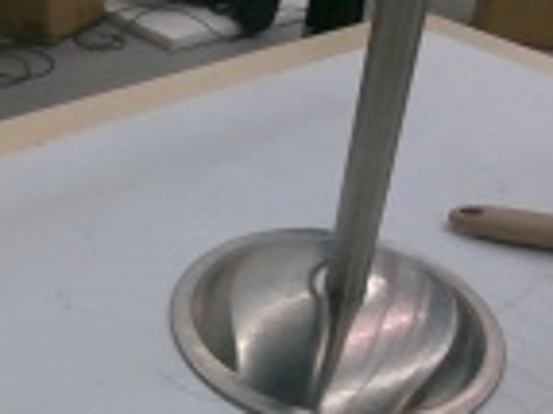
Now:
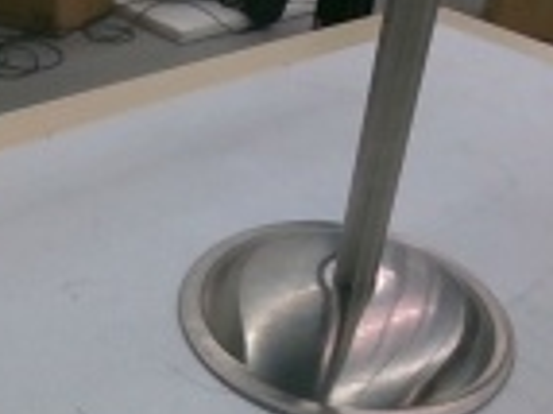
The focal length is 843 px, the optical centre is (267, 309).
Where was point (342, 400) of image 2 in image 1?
[333, 407]
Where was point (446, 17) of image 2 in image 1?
[436, 24]
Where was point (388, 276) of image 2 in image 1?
[379, 283]
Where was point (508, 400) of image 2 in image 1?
[498, 406]
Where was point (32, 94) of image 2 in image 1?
[24, 102]
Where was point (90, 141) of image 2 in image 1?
[81, 149]
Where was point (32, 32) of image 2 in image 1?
[23, 40]
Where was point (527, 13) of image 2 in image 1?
[517, 20]
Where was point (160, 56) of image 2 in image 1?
[152, 63]
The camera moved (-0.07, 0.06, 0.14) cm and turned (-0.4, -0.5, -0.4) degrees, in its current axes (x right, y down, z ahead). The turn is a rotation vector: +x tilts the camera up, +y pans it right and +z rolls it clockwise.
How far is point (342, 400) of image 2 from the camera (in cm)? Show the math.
Match in image 1: (333, 407)
Lens distortion: small
Without the rotation = (333, 407) rotated by (0.4, 0.5, 0.4) degrees = (340, 402)
Parallax in x = 340 - 342 = -2 px, too small to triangulate
Estimated depth ~ 32.8 cm
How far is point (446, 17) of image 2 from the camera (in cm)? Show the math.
Match in image 1: (436, 24)
Lens distortion: small
Without the rotation = (436, 24) rotated by (0.4, 0.5, 0.4) degrees = (446, 18)
Parallax in y = 18 - 17 = 1 px, too small to triangulate
Estimated depth ~ 75.9 cm
